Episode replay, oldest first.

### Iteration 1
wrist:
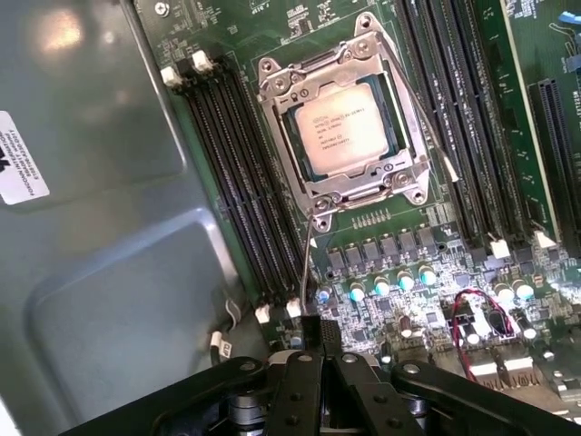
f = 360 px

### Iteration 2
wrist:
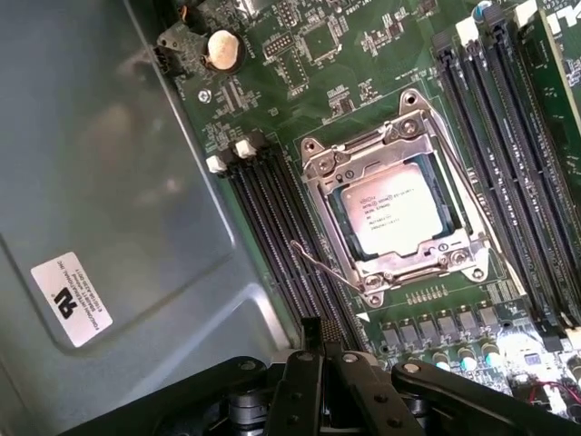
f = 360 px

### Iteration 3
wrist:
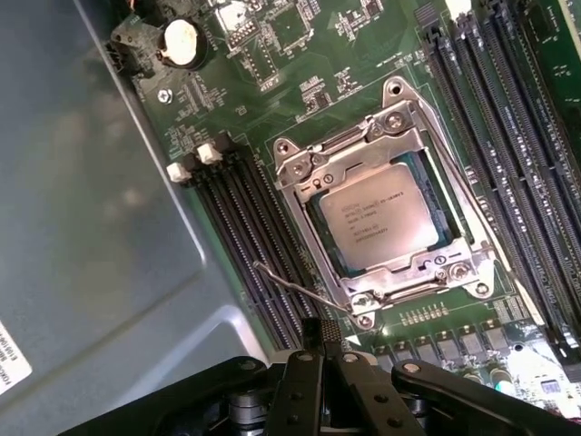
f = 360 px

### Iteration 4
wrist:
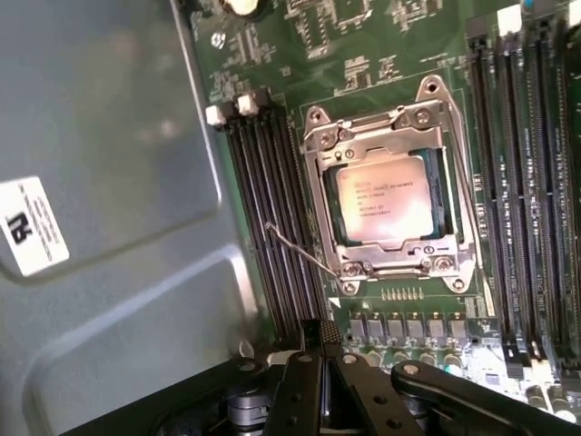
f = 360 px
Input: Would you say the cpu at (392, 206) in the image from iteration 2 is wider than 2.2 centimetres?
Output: yes
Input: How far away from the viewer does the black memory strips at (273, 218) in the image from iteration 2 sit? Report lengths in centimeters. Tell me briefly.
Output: About 20.8 centimetres.
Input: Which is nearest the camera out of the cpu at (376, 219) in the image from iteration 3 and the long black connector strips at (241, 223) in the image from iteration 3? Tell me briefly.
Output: It's the cpu.
